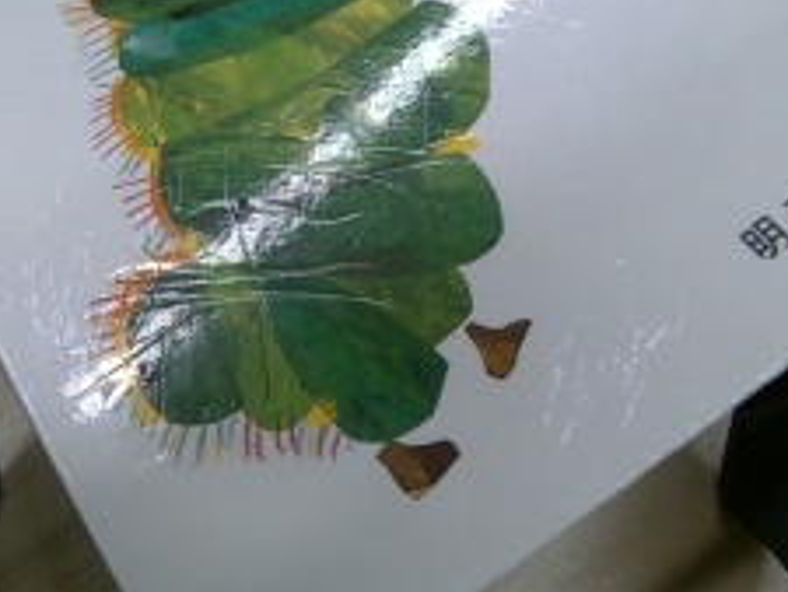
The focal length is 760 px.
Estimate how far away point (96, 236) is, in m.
0.090
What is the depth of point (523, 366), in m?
0.077
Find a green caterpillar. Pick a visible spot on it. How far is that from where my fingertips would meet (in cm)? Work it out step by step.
Where the fingertips would meet: pixel (359, 366), depth: about 11.4 cm
Green caterpillar: pixel (295, 99), depth: about 9.1 cm
Forward = object depth - fingertip depth = 9.1 - 11.4 = -2.3 cm
Right of the fingertips: about -0.9 cm
Down from the fingertips: about -3.3 cm
Straight-line distance = sqrt(forward^2 + right^2 + down^2) = sqrt((-2.3)^2 + (-0.9)^2 + (-3.3)^2) = 4.1 cm
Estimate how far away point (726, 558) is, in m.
0.095
